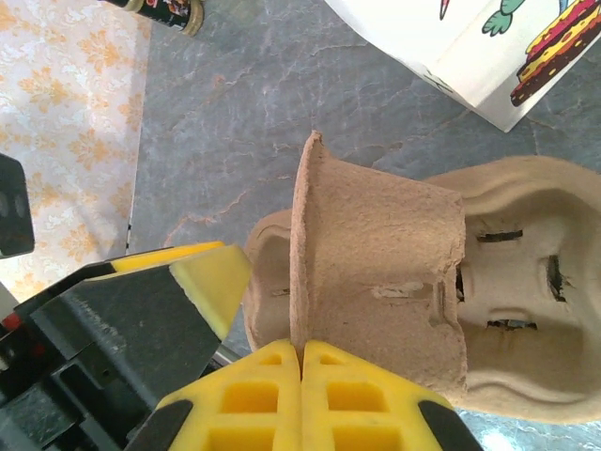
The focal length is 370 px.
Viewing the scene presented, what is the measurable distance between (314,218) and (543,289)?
0.089m

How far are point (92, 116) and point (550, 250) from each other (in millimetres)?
588

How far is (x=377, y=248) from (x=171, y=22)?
0.394 metres

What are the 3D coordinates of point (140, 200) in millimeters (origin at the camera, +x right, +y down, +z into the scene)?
(-225, -30, 501)

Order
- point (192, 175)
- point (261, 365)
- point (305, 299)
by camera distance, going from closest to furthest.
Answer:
point (261, 365), point (305, 299), point (192, 175)

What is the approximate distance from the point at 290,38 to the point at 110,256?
45.9 centimetres

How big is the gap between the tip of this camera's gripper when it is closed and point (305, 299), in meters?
0.017

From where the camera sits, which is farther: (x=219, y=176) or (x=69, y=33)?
(x=69, y=33)

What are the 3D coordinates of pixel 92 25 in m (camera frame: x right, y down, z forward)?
(-0.296, -0.274, 0.508)

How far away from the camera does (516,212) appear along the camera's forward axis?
13.0 centimetres

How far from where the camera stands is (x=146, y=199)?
1.603ft

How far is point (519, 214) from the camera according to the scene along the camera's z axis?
0.130 m

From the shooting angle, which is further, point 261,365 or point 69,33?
point 69,33

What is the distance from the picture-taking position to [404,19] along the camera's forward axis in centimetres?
10.3

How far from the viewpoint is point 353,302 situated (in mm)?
116

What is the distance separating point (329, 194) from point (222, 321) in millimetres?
67

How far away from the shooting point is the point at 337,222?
11.2cm

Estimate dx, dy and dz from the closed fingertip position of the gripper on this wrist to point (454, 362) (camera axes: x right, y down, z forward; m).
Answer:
(0.050, 0.012, 0.029)

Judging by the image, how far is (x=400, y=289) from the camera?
0.403 ft

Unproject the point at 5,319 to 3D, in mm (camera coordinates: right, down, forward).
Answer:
(-115, 38, 140)

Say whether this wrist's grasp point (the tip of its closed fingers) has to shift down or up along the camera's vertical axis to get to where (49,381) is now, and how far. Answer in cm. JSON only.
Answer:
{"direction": "down", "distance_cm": 1.8}

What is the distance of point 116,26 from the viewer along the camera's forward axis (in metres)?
0.530

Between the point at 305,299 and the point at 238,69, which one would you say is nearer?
the point at 305,299

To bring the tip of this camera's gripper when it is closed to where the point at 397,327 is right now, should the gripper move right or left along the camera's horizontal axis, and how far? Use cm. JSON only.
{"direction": "right", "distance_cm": 3.1}

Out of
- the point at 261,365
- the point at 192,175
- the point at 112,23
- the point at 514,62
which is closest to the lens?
the point at 261,365

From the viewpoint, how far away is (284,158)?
0.322 meters

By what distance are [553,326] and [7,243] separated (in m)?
0.213
